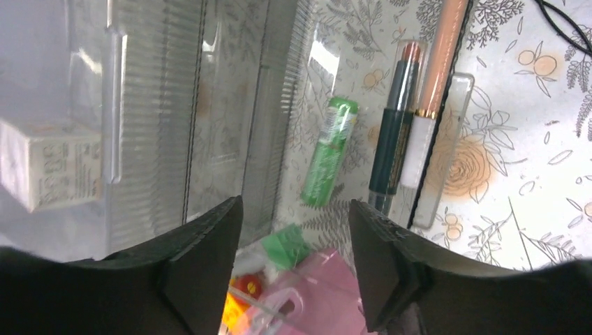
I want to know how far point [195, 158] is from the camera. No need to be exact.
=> 19 centimeters
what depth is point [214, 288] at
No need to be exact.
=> 11 centimeters
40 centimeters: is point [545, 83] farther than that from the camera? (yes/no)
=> no
